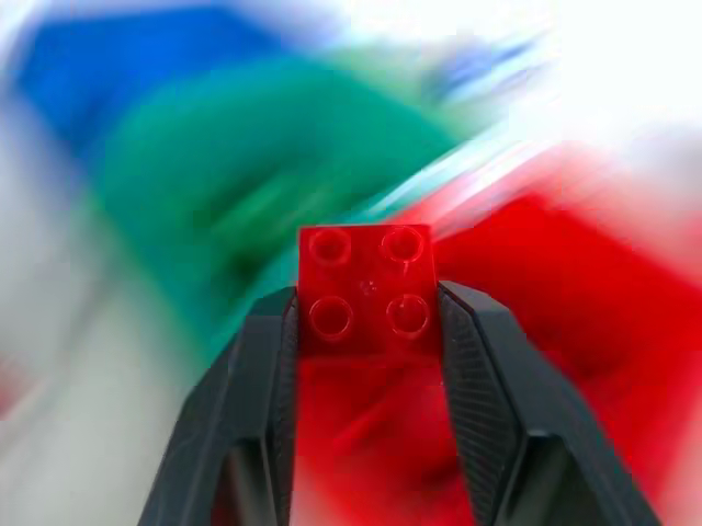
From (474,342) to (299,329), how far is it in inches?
1.46

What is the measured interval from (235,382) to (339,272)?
0.04 m

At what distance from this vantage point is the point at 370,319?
0.09 meters

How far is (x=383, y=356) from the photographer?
8.9 cm

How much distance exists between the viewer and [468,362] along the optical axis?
0.238ft

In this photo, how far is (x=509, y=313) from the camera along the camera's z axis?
74 millimetres

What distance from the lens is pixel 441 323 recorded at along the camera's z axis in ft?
0.29

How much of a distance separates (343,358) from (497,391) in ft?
0.12

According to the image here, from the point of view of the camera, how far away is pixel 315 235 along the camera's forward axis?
97 mm

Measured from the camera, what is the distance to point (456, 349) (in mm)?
79

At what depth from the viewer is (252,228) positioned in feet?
0.70

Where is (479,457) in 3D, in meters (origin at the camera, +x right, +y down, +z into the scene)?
(0.021, 0.031, 0.068)

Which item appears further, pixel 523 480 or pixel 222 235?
pixel 222 235

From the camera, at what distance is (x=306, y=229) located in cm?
9.7

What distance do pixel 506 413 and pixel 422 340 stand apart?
3.2 centimetres

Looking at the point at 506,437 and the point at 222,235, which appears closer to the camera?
the point at 506,437

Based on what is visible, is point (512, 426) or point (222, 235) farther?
point (222, 235)

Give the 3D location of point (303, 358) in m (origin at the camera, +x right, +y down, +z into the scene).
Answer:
(-0.009, 0.020, 0.089)

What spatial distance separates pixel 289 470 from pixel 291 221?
0.527 ft

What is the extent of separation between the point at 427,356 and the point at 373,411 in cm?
5.7

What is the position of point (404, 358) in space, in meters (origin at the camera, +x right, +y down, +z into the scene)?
(0.012, 0.020, 0.089)
